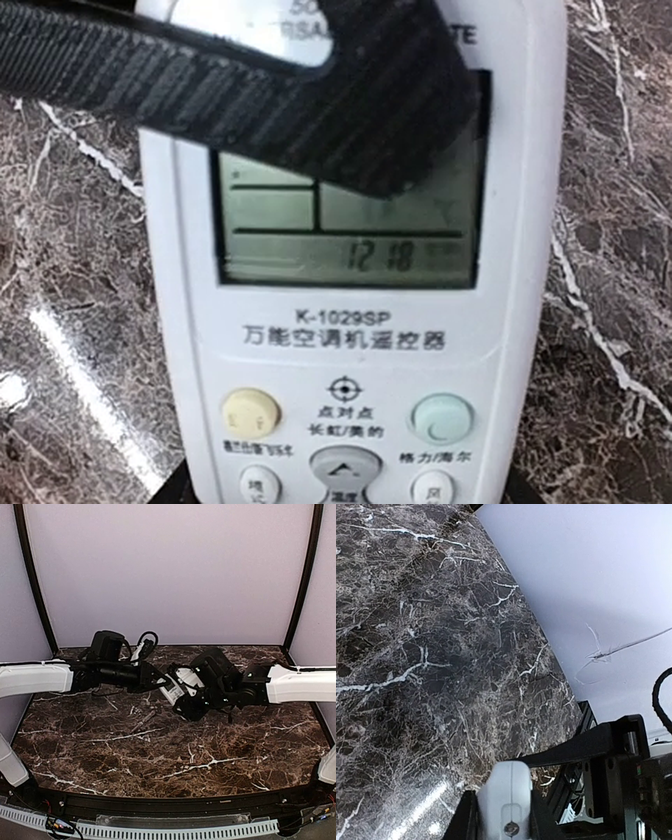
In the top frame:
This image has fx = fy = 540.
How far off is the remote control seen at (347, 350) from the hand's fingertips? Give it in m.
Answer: 0.046
